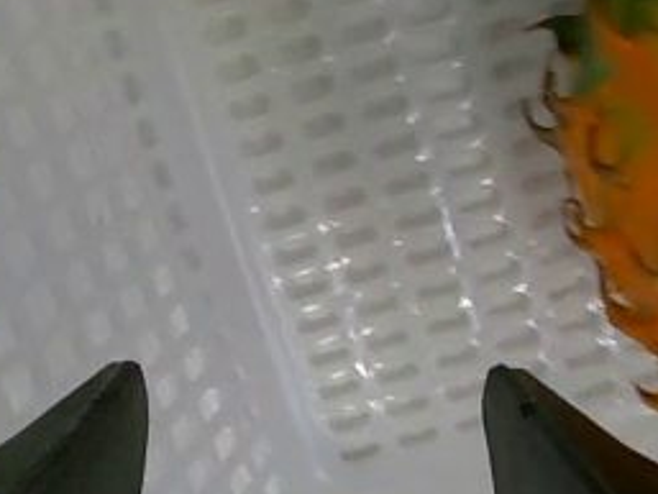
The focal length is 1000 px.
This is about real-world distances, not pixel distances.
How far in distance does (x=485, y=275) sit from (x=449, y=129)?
39 millimetres

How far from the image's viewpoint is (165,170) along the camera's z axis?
10.01 inches

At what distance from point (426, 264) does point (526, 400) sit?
0.423 ft

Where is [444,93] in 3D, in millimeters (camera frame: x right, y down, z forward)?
(28, -38, 246)

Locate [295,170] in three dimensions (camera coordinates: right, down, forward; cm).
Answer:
(-0.8, -1.9, 25.3)

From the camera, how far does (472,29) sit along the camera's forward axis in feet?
0.791

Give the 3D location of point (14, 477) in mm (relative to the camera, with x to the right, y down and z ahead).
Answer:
(-31, 23, 99)

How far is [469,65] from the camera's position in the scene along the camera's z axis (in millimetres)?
243

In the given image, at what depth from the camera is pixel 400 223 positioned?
0.255 metres

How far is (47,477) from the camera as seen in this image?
3.89 inches

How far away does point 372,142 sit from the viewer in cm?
25.0

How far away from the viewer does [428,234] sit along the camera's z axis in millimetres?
255

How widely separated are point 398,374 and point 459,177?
5.5 centimetres

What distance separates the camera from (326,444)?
0.895 ft

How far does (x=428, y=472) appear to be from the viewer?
0.265 meters

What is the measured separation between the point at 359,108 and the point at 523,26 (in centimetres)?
4.4

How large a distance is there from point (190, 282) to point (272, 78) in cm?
5.6
